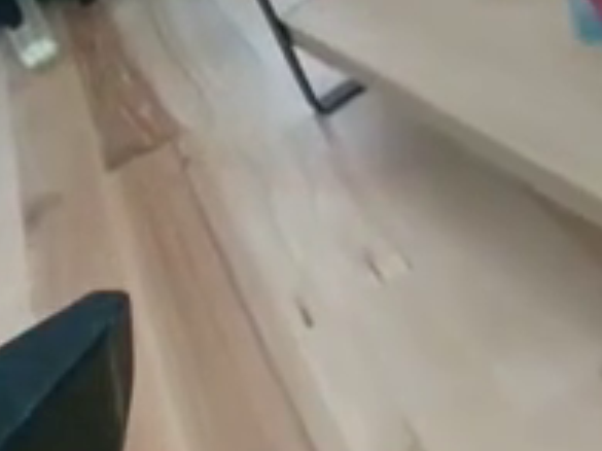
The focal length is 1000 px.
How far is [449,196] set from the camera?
351mm

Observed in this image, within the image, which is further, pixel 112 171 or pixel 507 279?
pixel 112 171

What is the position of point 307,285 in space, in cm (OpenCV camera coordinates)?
(0.2, 2.0, 34.4)

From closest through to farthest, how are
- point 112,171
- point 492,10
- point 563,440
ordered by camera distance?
point 563,440 < point 492,10 < point 112,171

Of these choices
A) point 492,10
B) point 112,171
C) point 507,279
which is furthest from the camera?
point 112,171

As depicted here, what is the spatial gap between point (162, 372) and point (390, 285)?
82 millimetres

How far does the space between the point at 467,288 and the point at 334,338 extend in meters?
0.04

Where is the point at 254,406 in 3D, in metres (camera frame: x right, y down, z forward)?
(-0.014, 0.055, 0.310)

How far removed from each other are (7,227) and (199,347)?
0.526 ft

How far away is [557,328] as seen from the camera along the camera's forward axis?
0.28m

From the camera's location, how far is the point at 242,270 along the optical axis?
365mm

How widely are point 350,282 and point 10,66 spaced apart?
36.8cm

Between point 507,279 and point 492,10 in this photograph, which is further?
point 492,10

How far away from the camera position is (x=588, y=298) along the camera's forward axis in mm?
289

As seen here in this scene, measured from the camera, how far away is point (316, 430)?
292 mm

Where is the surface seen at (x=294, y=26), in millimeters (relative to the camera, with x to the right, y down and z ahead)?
(-3, -79, 395)

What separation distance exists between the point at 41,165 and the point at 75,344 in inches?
16.76

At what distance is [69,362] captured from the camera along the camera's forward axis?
8.6 cm

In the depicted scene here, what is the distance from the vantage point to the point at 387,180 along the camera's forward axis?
1.218ft

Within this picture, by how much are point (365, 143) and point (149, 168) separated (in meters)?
0.11

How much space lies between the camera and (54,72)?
0.58m

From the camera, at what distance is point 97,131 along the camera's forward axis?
0.50 metres
